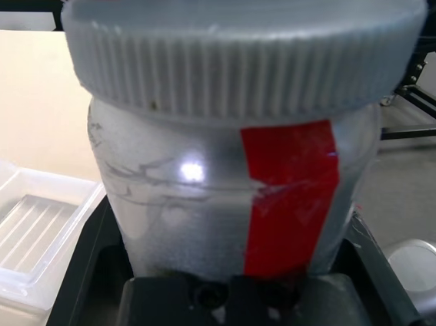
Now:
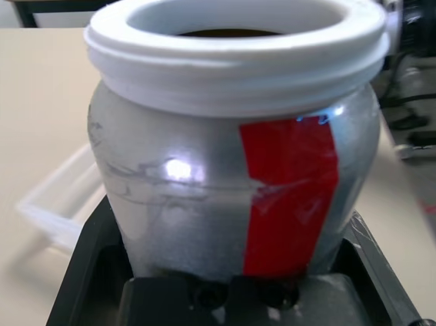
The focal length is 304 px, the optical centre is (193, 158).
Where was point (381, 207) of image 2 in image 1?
hidden
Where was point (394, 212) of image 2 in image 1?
hidden
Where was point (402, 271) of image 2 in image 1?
hidden
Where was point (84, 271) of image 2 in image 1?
on the gripper
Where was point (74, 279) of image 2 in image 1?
on the gripper
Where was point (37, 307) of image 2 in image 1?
out of view
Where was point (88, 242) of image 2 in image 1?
on the gripper
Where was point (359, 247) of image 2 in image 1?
on the gripper
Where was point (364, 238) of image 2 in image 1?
on the gripper
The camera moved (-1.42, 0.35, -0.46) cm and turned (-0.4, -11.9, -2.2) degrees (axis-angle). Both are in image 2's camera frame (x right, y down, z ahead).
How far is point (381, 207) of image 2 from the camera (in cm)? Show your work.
Same point in image 1: hidden, so can't triangulate
Estimated depth ≈ 27.0 cm
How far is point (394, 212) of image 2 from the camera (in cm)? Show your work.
Same point in image 1: hidden, so can't triangulate
Estimated depth ≈ 26.5 cm
